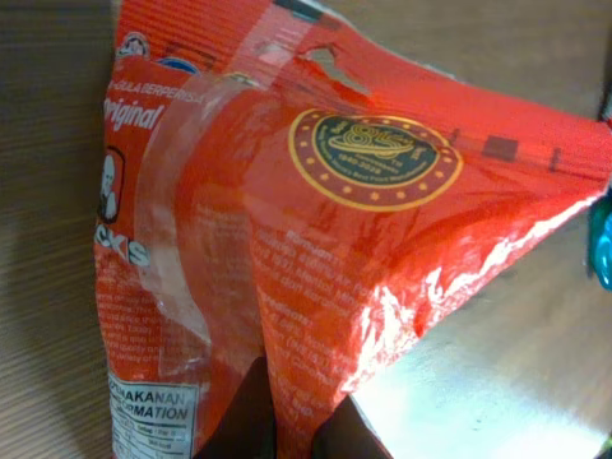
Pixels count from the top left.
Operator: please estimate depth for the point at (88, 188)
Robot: 111 mm.
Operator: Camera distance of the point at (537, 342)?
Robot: 342 mm.
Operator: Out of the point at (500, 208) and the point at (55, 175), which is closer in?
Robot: The point at (500, 208).
